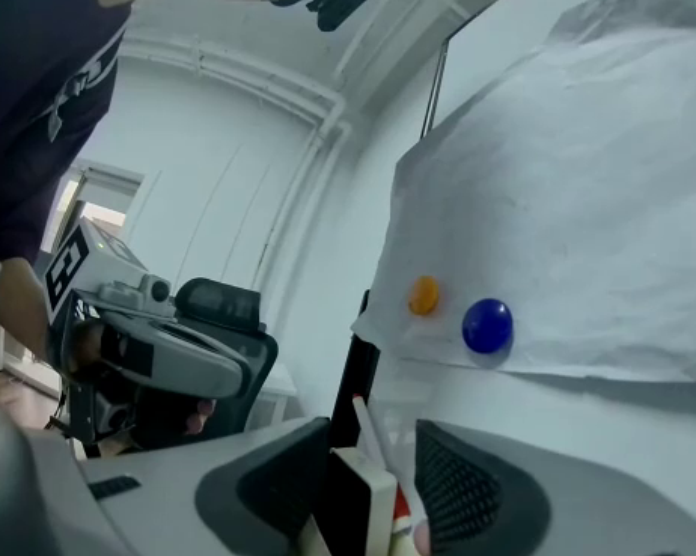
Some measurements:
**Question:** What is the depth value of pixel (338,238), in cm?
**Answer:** 172.8 cm.

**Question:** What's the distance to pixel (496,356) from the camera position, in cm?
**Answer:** 9.5 cm.

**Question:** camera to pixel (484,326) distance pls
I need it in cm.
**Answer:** 10.1 cm.

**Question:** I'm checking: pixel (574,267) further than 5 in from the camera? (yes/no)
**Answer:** No.

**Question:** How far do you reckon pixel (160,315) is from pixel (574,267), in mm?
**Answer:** 283 mm.

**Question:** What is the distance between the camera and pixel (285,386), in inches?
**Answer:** 43.0 in.

